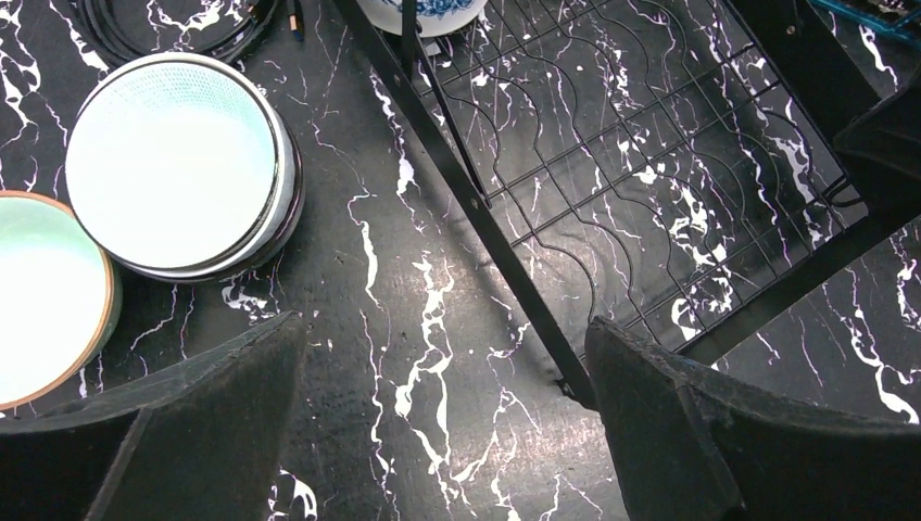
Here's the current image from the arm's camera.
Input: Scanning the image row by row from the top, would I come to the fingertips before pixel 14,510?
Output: yes
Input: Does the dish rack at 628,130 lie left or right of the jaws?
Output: right
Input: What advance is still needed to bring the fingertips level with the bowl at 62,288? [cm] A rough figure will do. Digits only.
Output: 9
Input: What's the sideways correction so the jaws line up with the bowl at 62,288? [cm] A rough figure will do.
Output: left by 24
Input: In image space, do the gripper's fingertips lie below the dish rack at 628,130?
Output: yes
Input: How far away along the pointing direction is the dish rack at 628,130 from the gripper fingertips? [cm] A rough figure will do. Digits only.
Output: 24
